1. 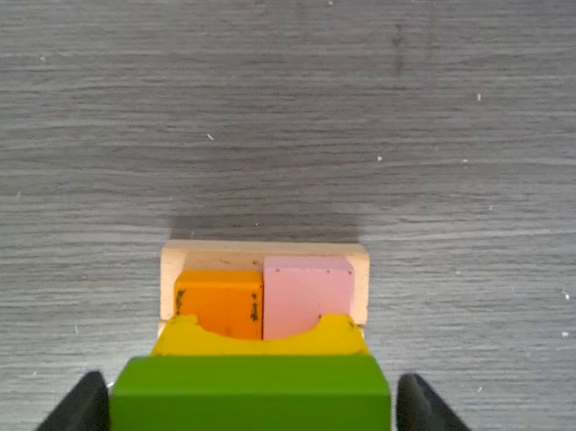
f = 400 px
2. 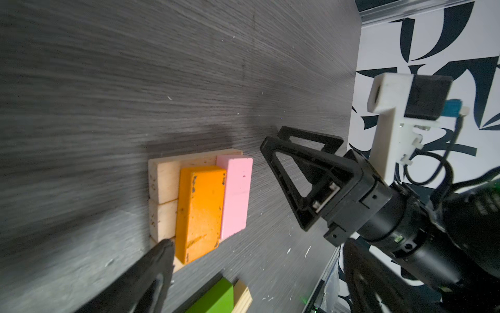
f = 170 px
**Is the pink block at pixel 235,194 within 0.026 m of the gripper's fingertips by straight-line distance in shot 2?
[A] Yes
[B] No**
B

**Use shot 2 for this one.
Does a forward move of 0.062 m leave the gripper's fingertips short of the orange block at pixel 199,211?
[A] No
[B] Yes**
A

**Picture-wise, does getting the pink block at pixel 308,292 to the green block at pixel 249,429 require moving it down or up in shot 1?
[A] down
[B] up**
A

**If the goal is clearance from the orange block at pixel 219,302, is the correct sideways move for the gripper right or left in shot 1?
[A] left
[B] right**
B

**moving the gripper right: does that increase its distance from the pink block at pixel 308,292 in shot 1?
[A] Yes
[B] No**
B

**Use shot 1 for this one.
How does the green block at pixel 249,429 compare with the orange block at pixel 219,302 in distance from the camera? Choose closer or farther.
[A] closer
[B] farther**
A

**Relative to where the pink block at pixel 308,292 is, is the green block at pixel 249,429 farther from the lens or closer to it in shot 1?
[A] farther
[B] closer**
B

